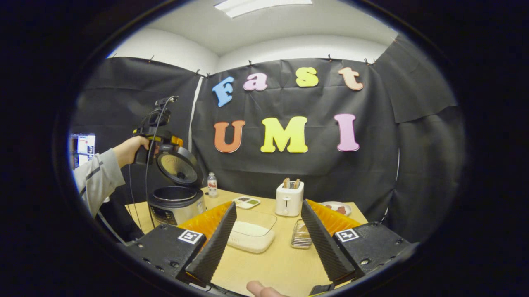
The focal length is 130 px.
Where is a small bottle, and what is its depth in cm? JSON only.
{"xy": [212, 184], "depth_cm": 77.5}
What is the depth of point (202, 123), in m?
1.141
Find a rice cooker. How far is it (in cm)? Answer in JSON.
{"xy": [177, 204], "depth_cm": 35.3}
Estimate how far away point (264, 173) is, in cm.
97.0
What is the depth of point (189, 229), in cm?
7.5
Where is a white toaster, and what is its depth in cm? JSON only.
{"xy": [289, 197], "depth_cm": 56.7}
